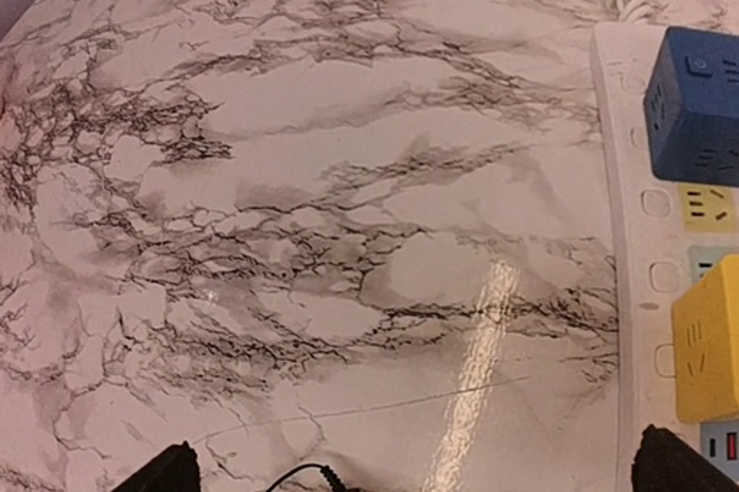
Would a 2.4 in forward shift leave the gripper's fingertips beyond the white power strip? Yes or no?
no
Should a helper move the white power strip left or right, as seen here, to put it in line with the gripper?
left
